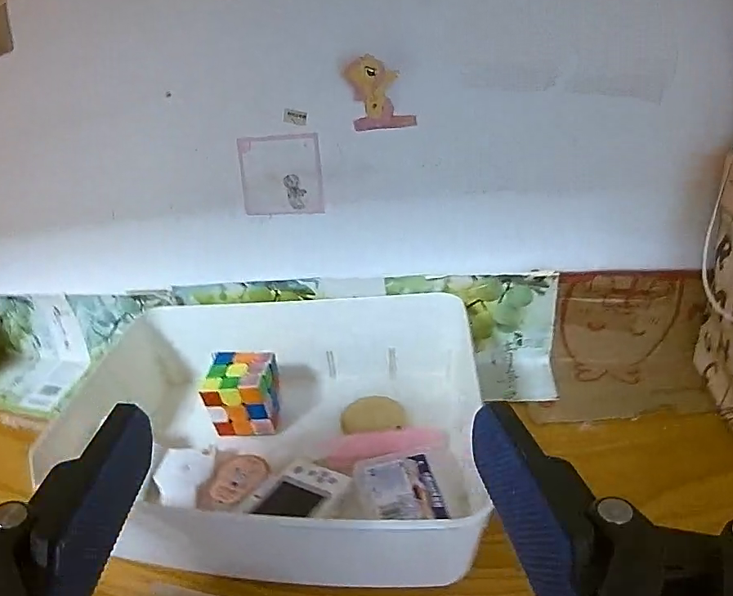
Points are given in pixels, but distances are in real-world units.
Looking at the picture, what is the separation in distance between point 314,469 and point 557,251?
0.271 meters

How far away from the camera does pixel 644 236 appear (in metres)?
0.401

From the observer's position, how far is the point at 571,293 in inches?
17.15

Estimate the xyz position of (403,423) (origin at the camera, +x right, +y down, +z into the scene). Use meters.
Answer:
(0.032, 0.104, 0.411)

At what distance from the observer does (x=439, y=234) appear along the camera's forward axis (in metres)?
0.426

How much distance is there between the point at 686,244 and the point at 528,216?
0.162 metres

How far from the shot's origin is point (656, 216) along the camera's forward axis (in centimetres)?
39.1

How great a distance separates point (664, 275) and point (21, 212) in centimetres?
67.3

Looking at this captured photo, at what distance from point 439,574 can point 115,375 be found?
0.318 metres

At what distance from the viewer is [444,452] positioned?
1.173 feet

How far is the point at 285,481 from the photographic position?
13.78 inches

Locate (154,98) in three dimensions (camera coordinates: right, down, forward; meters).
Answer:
(-0.185, -0.177, 0.395)

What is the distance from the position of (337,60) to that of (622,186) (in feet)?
0.848

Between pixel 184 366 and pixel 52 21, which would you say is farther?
pixel 184 366

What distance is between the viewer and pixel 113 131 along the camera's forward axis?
414mm

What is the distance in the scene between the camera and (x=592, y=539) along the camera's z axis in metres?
0.070

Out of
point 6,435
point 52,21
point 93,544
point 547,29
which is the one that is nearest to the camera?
point 93,544

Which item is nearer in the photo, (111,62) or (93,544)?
(93,544)

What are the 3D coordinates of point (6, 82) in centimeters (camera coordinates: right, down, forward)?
(-37.3, -22.5, 39.5)

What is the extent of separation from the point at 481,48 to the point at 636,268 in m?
0.237

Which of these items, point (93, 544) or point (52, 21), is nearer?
point (93, 544)

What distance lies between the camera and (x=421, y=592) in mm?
285

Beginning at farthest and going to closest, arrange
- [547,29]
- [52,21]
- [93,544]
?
1. [52,21]
2. [547,29]
3. [93,544]
